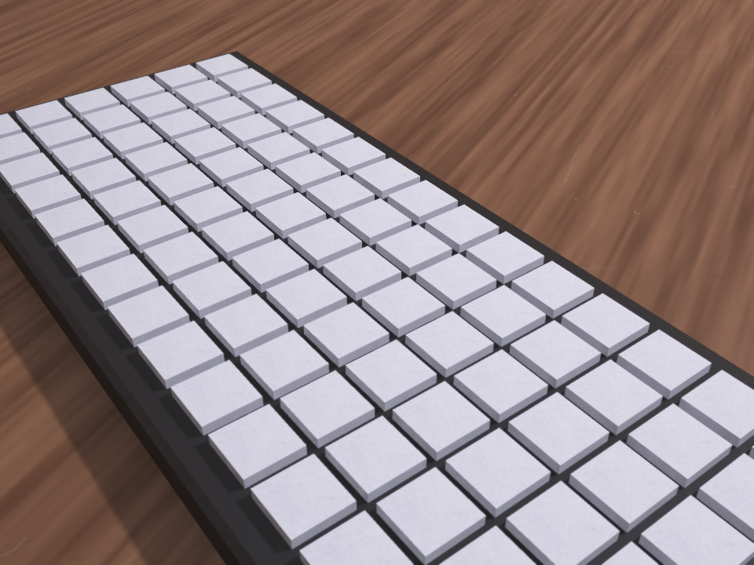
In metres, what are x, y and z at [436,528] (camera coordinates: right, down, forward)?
(0.012, 0.050, 0.170)

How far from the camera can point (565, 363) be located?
8.21 inches

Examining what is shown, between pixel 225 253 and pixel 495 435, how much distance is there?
0.101 metres

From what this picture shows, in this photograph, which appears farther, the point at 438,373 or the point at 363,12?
the point at 363,12

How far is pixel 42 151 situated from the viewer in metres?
0.300

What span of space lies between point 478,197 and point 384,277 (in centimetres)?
8.0

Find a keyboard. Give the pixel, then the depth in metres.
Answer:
(361,341), 0.215 metres

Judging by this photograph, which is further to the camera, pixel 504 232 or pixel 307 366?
pixel 504 232

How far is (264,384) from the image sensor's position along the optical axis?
205 millimetres

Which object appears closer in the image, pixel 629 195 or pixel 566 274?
pixel 566 274

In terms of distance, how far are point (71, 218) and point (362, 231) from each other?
9.0cm

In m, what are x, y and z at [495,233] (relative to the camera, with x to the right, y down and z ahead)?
(0.036, -0.015, 0.257)

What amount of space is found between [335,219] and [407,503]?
4.48 inches

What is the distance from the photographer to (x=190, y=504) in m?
0.188

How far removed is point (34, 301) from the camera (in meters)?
0.255

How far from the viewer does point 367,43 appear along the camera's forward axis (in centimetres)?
41.7

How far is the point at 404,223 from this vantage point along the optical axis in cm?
25.9

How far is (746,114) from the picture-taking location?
355 mm
